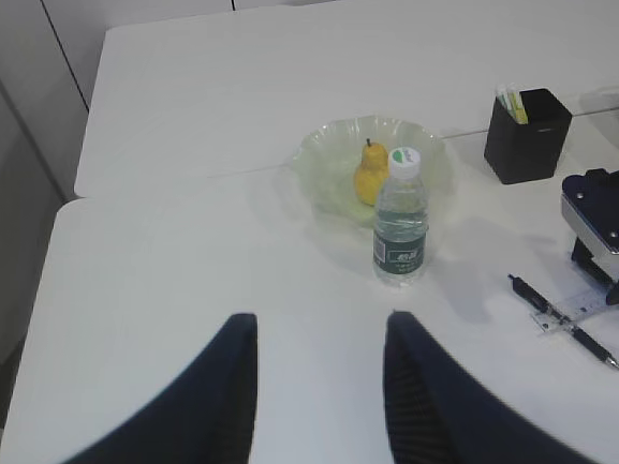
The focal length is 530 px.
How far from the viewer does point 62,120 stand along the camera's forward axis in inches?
53.08

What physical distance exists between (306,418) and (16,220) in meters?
1.108

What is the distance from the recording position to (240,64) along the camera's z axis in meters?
1.042

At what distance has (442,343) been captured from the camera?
57.1 cm

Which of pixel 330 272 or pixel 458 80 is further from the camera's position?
pixel 458 80

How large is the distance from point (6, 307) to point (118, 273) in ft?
2.767

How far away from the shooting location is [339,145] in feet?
2.572

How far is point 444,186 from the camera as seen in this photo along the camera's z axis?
0.699m

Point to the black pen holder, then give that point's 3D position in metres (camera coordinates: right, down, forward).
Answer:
(527, 138), at (0.282, -0.121, 0.683)

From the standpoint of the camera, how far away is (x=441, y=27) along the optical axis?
1090 mm

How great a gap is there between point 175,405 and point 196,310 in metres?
0.561

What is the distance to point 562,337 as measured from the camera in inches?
22.29

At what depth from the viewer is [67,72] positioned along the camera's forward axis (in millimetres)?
1259

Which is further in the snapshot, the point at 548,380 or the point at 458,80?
the point at 458,80

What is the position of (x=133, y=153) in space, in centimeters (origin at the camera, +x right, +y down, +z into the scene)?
(-28.5, -12.7, 85.5)

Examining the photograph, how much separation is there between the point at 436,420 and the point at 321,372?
490 mm

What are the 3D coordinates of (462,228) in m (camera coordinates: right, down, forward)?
(0.200, -0.004, 0.688)

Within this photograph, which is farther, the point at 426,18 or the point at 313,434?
the point at 426,18
